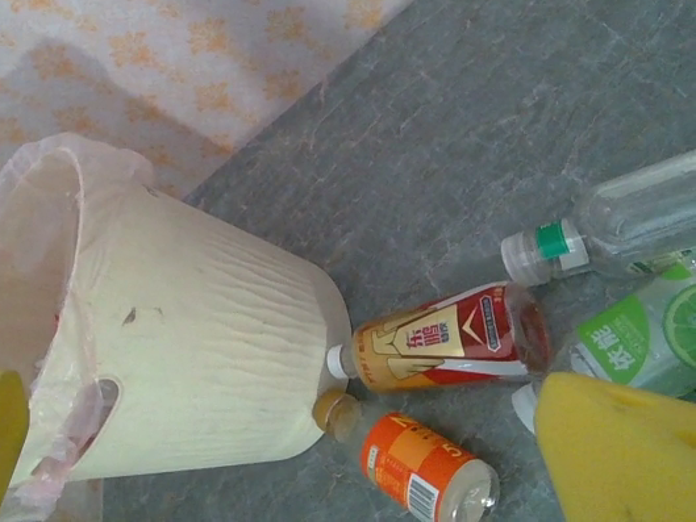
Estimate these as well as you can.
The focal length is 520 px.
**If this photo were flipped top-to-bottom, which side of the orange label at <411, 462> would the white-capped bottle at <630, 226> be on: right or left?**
right

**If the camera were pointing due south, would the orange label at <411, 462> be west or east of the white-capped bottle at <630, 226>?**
east

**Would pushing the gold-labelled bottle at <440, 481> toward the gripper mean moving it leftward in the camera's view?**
yes

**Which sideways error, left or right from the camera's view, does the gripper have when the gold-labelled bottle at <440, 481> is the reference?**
left

